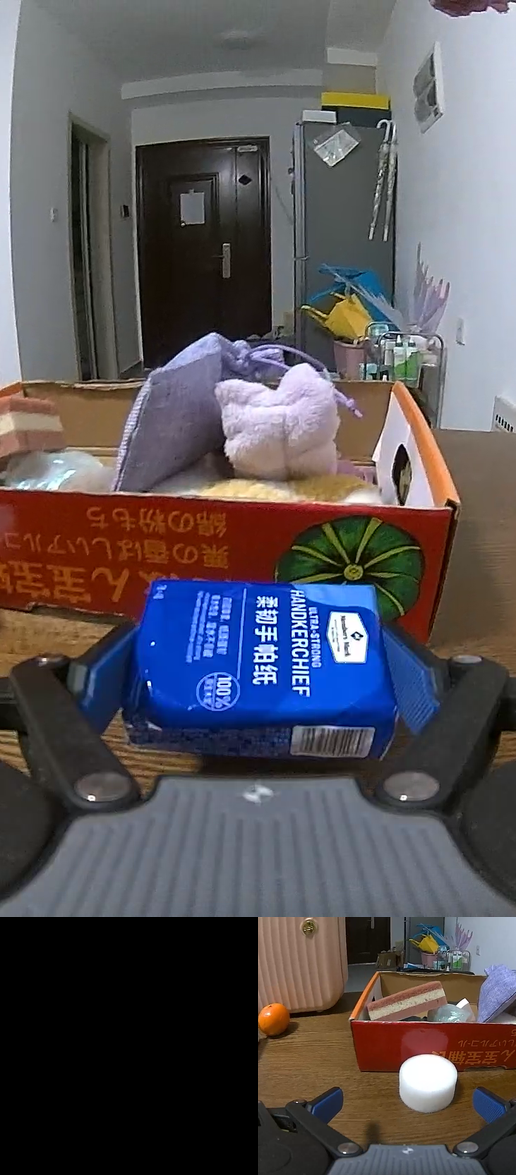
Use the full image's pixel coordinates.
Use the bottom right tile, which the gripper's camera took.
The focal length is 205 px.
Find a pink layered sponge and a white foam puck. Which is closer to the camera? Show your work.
Pink layered sponge: at (407, 1005), depth ~ 24.7 cm
White foam puck: at (427, 1082), depth ~ 18.7 cm
Comparison: 18.7 < 24.7
Closer: white foam puck
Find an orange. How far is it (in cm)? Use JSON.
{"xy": [273, 1019], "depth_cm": 29.6}
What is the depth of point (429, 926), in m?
2.30
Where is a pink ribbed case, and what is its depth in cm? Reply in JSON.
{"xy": [281, 957], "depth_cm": 30.3}
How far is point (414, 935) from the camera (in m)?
2.56
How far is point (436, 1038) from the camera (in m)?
0.22
